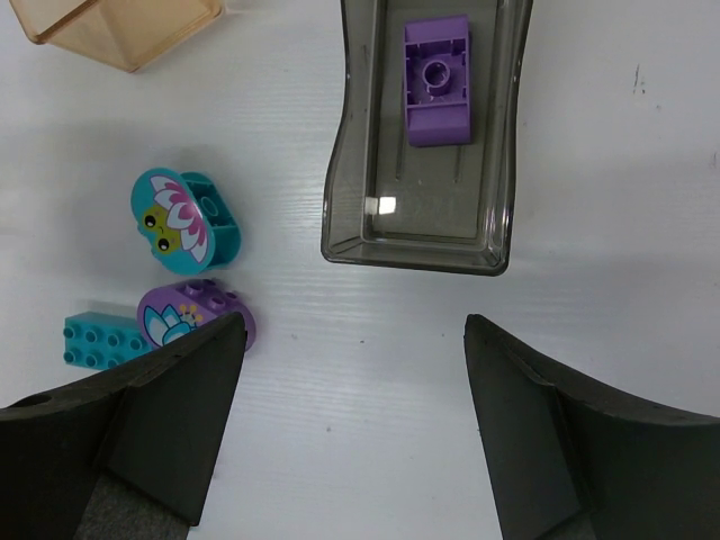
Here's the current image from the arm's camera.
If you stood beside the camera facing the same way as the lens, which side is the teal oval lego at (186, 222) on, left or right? left
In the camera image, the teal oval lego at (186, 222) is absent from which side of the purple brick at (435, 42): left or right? right
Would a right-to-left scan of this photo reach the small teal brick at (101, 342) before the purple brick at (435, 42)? no
